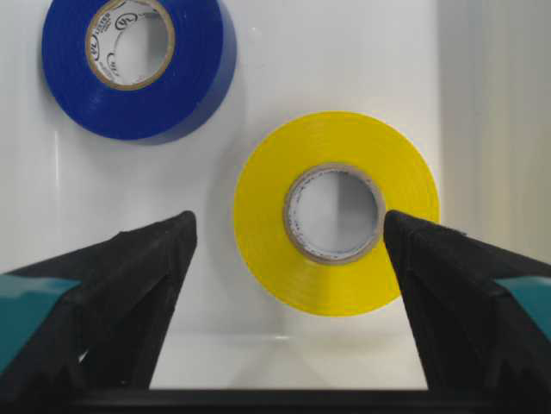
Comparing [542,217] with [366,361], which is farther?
[366,361]

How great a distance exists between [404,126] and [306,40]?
2.03 inches

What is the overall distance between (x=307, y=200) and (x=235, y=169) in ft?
0.106

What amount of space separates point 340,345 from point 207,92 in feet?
0.361

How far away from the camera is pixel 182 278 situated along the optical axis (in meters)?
0.166

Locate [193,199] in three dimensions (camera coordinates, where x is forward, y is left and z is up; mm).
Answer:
(225, 30, 1)

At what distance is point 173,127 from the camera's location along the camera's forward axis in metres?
0.208

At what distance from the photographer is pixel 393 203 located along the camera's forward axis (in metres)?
0.194

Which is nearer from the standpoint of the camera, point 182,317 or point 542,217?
point 542,217

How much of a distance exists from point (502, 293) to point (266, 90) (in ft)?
0.483

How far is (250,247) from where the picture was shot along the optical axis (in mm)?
201

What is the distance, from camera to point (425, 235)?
131mm

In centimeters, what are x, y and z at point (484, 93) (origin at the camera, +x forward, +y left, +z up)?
(20.5, -8.2, 4.1)

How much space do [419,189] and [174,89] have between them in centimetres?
9.8

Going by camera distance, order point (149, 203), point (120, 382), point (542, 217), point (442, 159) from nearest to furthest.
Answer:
point (120, 382) < point (542, 217) < point (442, 159) < point (149, 203)

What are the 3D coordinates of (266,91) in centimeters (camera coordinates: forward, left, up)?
(22.1, 0.0, 4.5)

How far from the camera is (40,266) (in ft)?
0.370

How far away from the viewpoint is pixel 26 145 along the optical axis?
231 millimetres

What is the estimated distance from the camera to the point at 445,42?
0.209m

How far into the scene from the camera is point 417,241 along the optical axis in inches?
5.12

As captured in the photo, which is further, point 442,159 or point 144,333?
point 442,159

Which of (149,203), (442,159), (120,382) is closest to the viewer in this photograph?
(120,382)

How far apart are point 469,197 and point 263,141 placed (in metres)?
0.080
